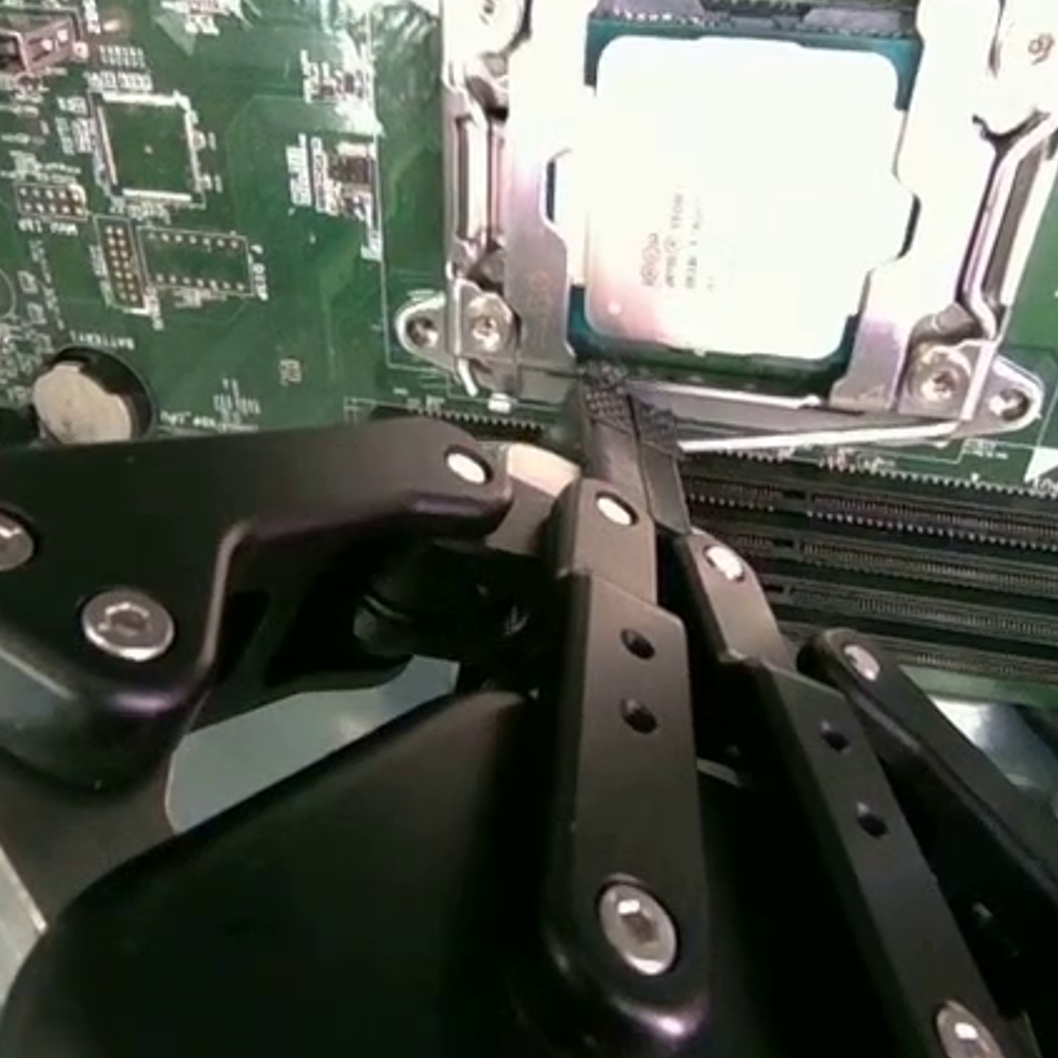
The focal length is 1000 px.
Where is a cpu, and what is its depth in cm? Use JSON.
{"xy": [748, 196], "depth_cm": 13.7}
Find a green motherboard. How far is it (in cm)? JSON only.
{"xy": [136, 161], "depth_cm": 16.2}
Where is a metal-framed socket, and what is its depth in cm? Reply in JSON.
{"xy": [487, 191], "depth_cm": 14.6}
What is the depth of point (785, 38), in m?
0.126
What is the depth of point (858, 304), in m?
0.143
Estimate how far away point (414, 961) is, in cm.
6.1
